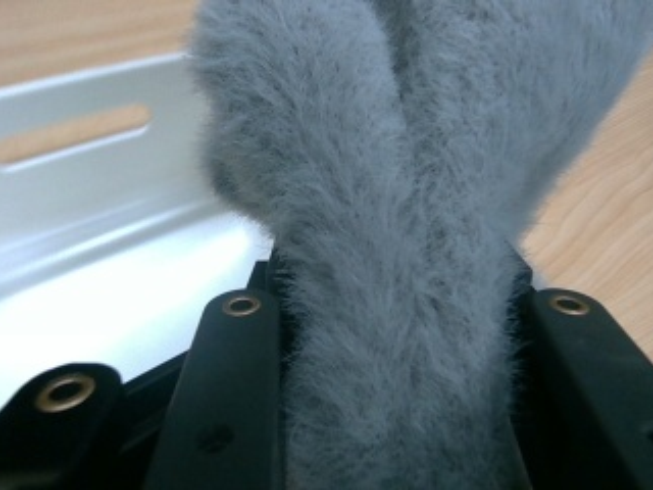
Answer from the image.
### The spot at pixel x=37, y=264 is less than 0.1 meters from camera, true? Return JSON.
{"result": false}

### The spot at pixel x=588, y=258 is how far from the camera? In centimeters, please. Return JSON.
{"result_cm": 32}

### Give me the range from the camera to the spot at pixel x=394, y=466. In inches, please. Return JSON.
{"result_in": 3}

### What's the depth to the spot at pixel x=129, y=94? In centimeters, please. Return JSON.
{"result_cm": 21}

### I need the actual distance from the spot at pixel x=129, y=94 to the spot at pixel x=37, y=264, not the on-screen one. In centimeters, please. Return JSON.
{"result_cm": 11}

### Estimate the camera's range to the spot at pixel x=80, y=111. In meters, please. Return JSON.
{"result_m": 0.20}

